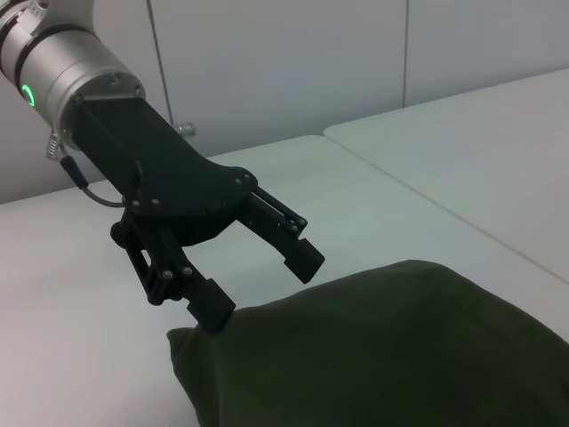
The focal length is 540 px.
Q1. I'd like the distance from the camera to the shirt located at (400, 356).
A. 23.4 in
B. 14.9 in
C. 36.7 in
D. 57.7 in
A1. B

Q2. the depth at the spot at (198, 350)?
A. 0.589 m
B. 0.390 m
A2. B

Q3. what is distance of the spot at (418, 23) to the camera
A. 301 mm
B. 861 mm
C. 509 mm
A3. B

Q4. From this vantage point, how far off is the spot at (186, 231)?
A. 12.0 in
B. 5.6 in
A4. A

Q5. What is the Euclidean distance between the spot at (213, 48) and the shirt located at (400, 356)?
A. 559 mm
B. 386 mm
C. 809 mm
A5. A

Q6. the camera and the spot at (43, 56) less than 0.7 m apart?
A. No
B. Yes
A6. B

